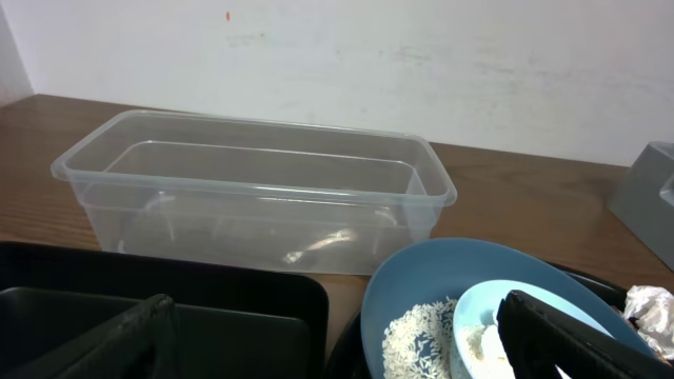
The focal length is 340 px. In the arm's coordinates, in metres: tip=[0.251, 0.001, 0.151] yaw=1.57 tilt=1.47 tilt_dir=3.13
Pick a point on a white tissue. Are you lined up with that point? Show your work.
White tissue: at (649, 303)
Spot straight below the gripper: below the image
Error right in the image ~ 0.275 m
Error up in the image ~ 0.126 m
Image right, in the arm's axes = (cos(yaw), sin(yaw)) = (cos(1.57), sin(1.57)) = (0.001, 1.000)
Image up, in the arm's axes = (-sin(yaw), cos(yaw)) = (-1.000, 0.001)
Move = error right * image right + error up * image up = 0.275 * (0.001, 1.000) + 0.126 * (-1.000, 0.001) = (-0.126, 0.275) m
Goal = tip + move = (0.251, 0.001) + (-0.126, 0.275) = (0.125, 0.276) m
Length of the move = sqrt((-0.126)**2 + 0.275**2) = 0.302 m
Lined up (within 0.02 m)? 0.302 >= 0.02, so no
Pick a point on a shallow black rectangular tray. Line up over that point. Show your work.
Shallow black rectangular tray: at (251, 312)
Spot straight below the gripper: below the image
Error right in the image ~ -0.050 m
Error up in the image ~ 0.117 m
Image right, in the arm's axes = (cos(yaw), sin(yaw)) = (cos(1.57), sin(1.57)) = (0.001, 1.000)
Image up, in the arm's axes = (-sin(yaw), cos(yaw)) = (-1.000, 0.001)
Move = error right * image right + error up * image up = -0.050 * (0.001, 1.000) + 0.117 * (-1.000, 0.001) = (-0.117, -0.050) m
Goal = tip + move = (0.251, 0.001) + (-0.117, -0.050) = (0.134, -0.049) m
Length of the move = sqrt((-0.117)**2 + (-0.050)**2) = 0.127 m
Lined up before moving (within 0.02 m)? 0.127 >= 0.02, so no
